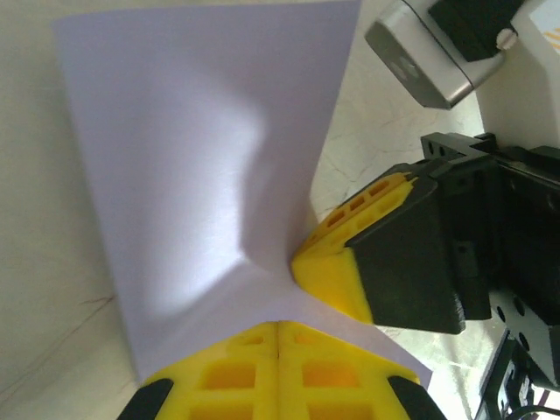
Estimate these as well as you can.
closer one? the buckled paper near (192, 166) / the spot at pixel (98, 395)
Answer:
The spot at pixel (98, 395)
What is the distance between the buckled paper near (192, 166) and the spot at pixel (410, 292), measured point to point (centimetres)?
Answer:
9.3 cm
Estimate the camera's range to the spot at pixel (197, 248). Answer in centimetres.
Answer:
12.7 cm
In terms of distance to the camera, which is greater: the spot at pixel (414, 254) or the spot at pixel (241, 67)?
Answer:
The spot at pixel (241, 67)
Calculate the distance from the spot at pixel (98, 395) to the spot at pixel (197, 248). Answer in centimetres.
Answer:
5.5 cm
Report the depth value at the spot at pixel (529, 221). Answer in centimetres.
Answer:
11.1 cm
